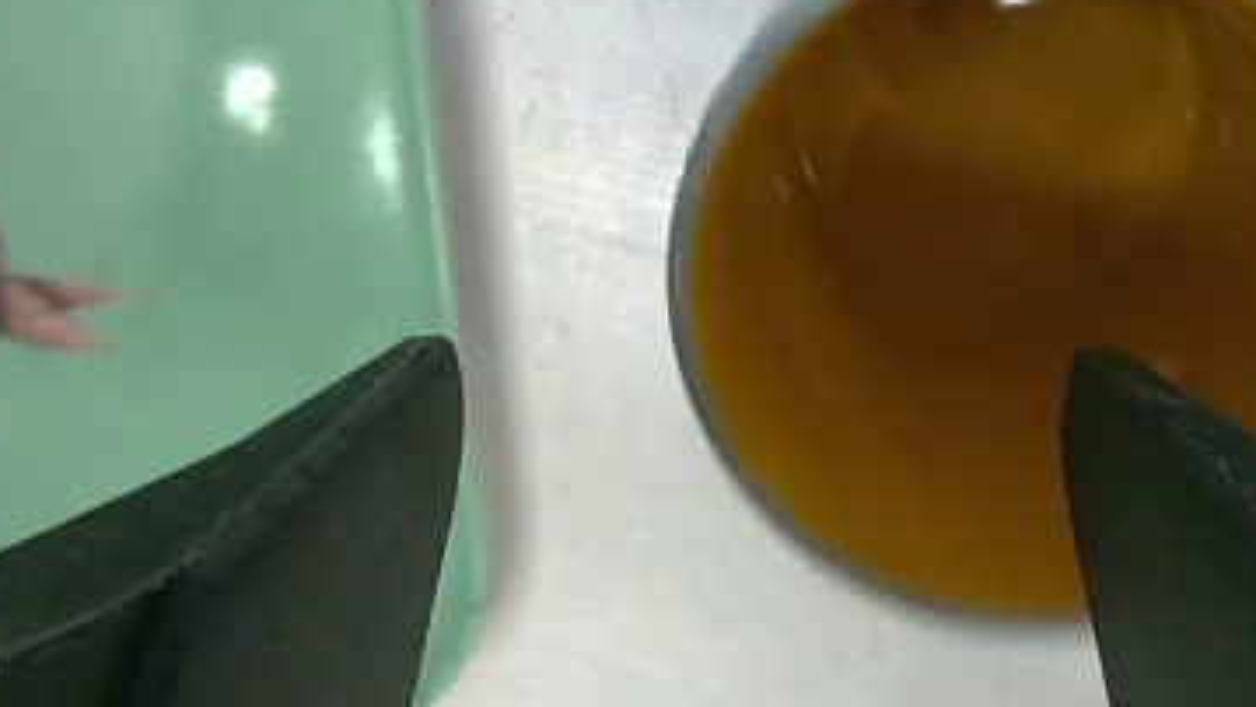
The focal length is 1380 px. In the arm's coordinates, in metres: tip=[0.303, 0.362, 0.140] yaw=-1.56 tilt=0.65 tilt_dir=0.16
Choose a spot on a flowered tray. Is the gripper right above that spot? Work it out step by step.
Flowered tray: pixel (61, 169)
Where the gripper would land: (837, 173)
Offset right in the picture ≈ -0.158 m
Offset up in the picture ≈ -0.004 m
Picture right, in the arm's axes = (cos(yaw), sin(yaw)) = (cos(-1.56), sin(-1.56)) = (0.011, -1.000)
Picture up, in the arm's axes = (-sin(yaw), cos(yaw)) = (1.000, 0.011)
Move = offset right × picture right + offset up × picture up = -0.158 × (0.011, -1.000) + (-0.004) × (1.000, 0.011) = (-0.006, 0.158) m
Goal = tip + move = (0.303, 0.362) + (-0.006, 0.158) = (0.297, 0.520) m
Length of the move = √((-0.006)² + 0.158²) = 0.158 m
Lined up (within 0.02 m)? 0.158 ≥ 0.02, so no
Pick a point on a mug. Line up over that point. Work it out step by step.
Mug: pixel (1030, 134)
Where the gripper would land: (837, 173)
Offset right in the picture ≈ 0.035 m
Offset up in the picture ≈ 0.009 m
Picture right, in the arm's axes = (cos(yaw), sin(yaw)) = (cos(-1.56), sin(-1.56)) = (0.011, -1.000)
Picture up, in the arm's axes = (-sin(yaw), cos(yaw)) = (1.000, 0.011)
Move = offset right × picture right + offset up × picture up = 0.035 × (0.011, -1.000) + 0.009 × (1.000, 0.011) = (0.009, -0.035) m
Goal = tip + move = (0.303, 0.362) + (0.009, -0.035) = (0.312, 0.327) m
Length of the move = √(0.009² + (-0.035)²) = 0.036 m
Lined up to begin with (within 0.02 m)? 0.036 ≥ 0.02, so no
